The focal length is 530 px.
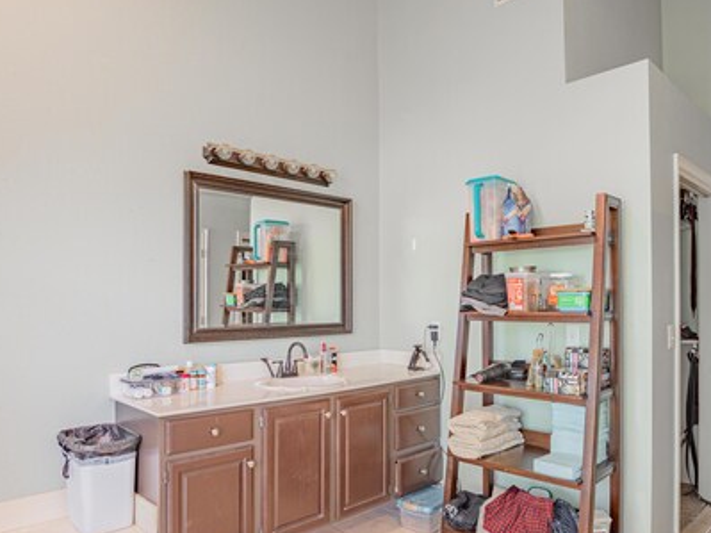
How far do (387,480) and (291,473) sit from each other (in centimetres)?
75

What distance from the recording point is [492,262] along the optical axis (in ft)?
10.7

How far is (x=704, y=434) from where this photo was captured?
3.63 m

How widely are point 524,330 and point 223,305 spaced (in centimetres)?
180

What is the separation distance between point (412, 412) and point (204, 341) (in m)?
1.38

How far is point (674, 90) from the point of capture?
9.90 feet

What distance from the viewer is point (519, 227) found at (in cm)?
285

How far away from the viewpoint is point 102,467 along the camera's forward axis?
92.6 inches

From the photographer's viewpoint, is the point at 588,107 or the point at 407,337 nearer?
the point at 588,107

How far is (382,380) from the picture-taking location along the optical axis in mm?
3275

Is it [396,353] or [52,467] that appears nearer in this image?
[52,467]

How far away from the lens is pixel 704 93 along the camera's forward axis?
424 cm

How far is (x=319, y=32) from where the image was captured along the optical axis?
12.7 ft

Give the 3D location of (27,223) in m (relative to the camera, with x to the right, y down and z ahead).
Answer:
(-1.55, -0.20, 2.56)

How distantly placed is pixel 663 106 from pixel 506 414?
6.06ft

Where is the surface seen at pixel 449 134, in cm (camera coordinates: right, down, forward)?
(64, -89, 369)

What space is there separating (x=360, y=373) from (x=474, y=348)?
2.55 feet

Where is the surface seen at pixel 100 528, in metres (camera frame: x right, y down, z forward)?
(-1.15, 1.18, 2.34)

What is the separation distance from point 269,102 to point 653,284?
8.20 ft

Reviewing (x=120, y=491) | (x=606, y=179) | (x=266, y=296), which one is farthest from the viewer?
(x=266, y=296)

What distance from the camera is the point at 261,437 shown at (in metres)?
2.65

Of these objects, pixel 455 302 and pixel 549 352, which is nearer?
pixel 549 352

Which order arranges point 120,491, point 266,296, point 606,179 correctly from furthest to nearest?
1. point 266,296
2. point 606,179
3. point 120,491
